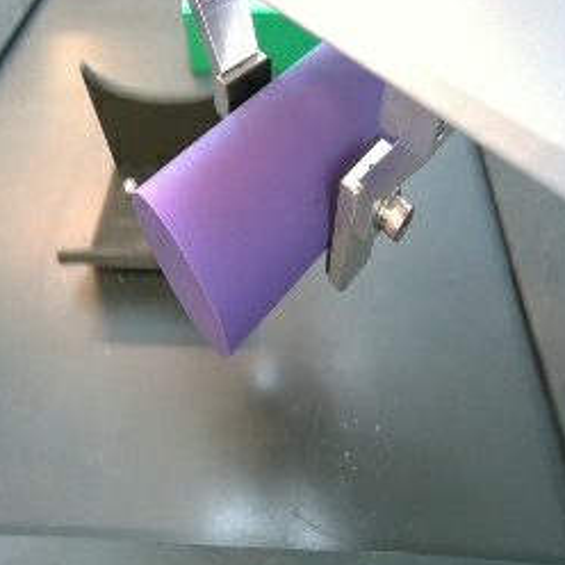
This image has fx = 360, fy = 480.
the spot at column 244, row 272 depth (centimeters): 10.6
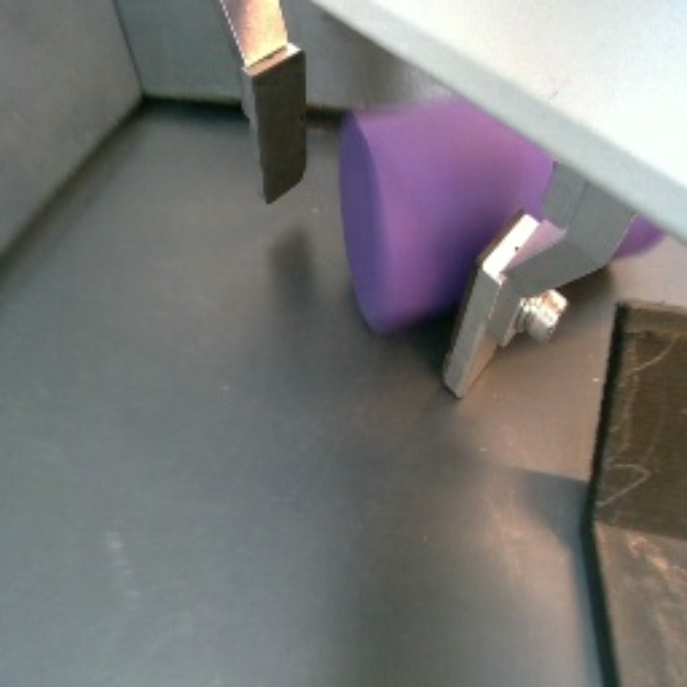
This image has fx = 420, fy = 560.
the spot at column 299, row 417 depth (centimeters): 12.7
